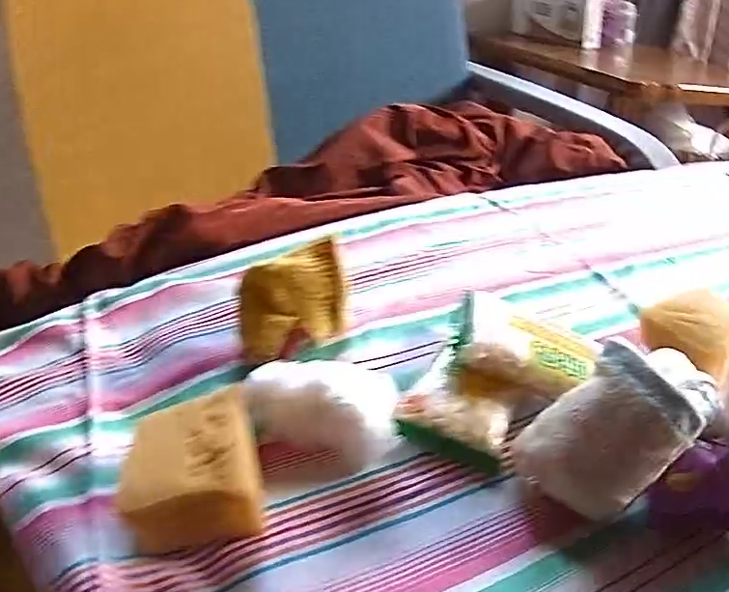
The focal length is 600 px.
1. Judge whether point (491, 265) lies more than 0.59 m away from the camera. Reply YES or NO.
NO
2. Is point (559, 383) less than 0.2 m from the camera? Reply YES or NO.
NO
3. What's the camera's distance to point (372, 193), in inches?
Around 23.2 in.
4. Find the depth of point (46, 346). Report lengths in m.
Maybe 0.381 m.
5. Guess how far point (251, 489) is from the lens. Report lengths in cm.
23.3 cm.
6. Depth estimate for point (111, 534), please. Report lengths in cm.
Somewhere near 24.3 cm.
